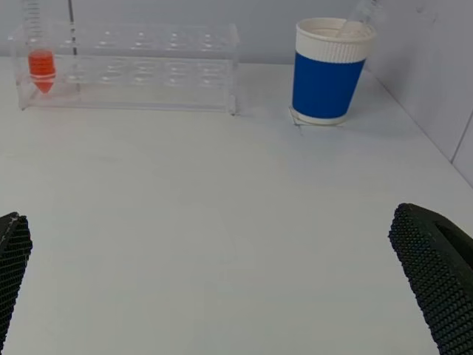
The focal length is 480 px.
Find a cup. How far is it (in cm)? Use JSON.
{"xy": [329, 53], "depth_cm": 45.2}
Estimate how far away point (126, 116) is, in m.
0.514
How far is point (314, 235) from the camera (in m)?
0.357
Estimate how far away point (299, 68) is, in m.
0.486
